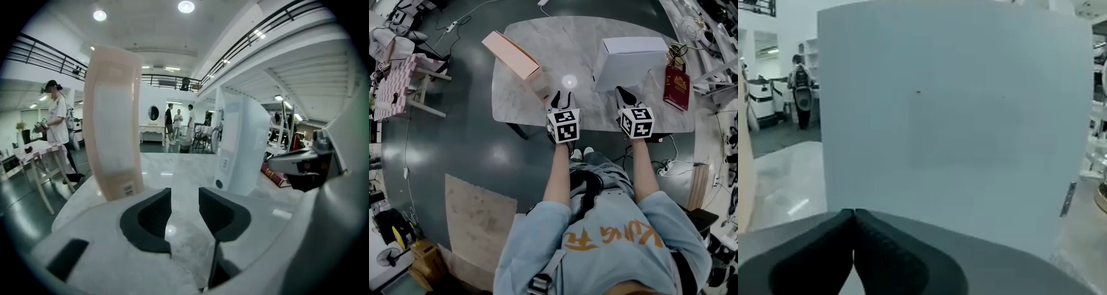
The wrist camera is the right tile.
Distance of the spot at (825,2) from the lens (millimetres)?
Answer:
Looks like 3018 mm.
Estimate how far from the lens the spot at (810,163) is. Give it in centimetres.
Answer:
I'd estimate 55.0 cm.
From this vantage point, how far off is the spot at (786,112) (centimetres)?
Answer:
That's 352.0 cm.
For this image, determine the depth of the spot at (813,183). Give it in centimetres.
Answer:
45.2 cm or so.
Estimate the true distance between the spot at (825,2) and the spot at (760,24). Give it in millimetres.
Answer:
About 1806 mm apart.
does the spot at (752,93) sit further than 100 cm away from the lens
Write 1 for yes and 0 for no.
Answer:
1
